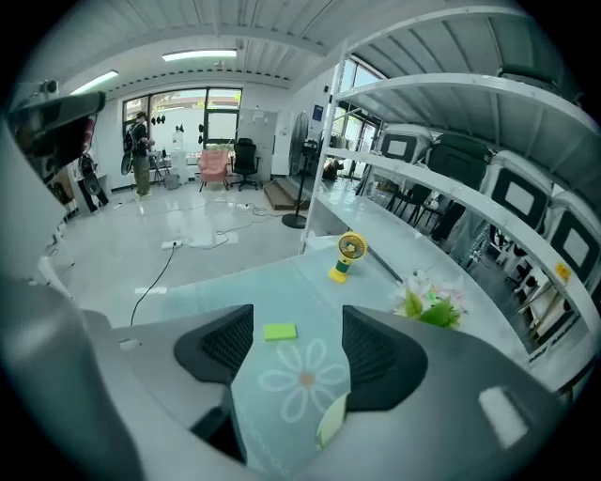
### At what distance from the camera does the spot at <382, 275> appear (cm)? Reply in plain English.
In this image, the depth of the spot at <382, 275> is roughly 44.4 cm.

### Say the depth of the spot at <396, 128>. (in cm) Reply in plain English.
In camera coordinates, the spot at <396, 128> has a depth of 57.7 cm.

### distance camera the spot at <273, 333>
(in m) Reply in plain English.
The depth of the spot at <273, 333> is 0.239 m.

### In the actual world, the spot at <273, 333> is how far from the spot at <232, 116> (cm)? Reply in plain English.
The spot at <273, 333> and the spot at <232, 116> sit about 467.9 cm from each other.

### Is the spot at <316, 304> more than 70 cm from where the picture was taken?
Nope

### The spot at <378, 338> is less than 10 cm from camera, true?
Yep

